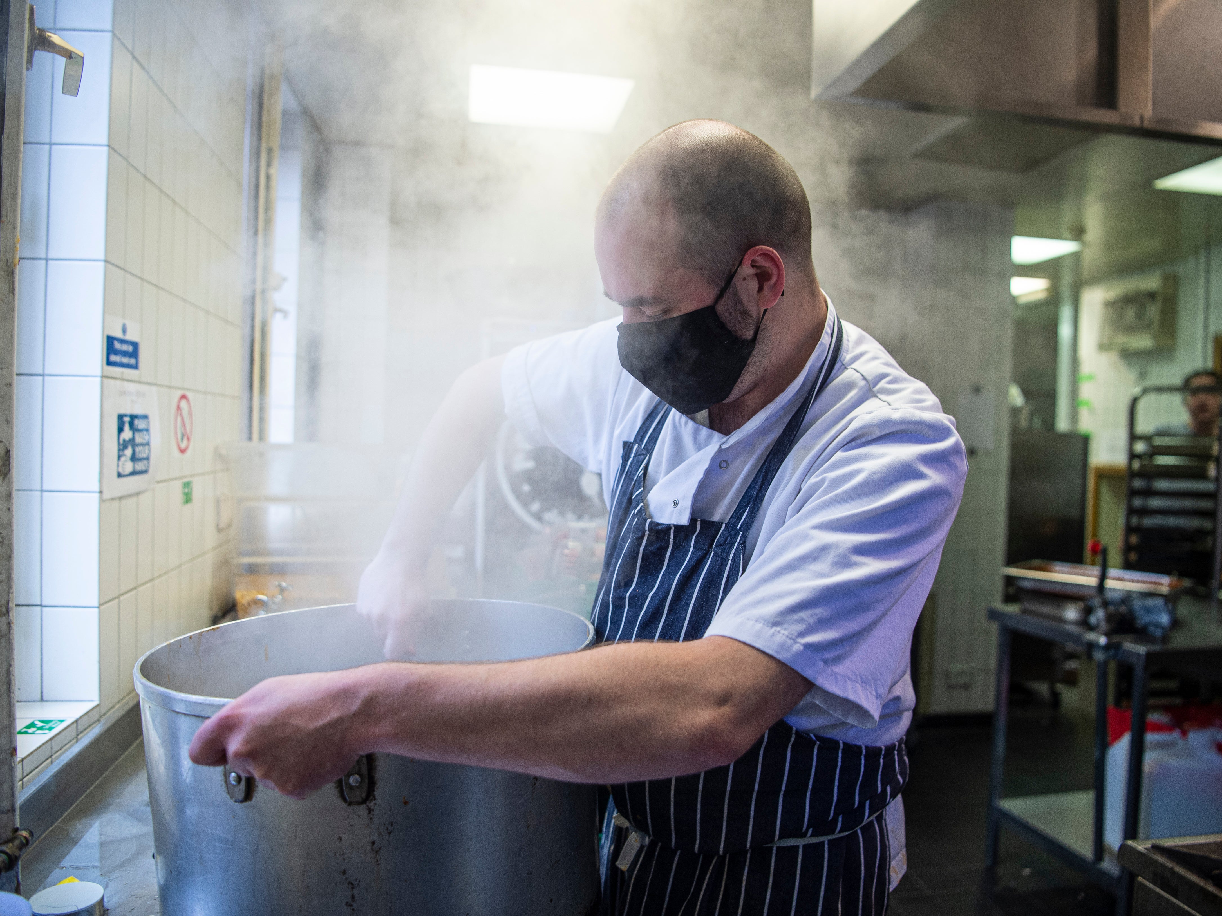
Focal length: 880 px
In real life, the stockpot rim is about 368 mm long.
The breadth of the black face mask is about 158 mm.
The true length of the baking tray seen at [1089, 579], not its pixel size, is 511 mm.
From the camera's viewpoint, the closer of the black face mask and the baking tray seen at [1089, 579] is the black face mask.
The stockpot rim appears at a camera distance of 707 mm.
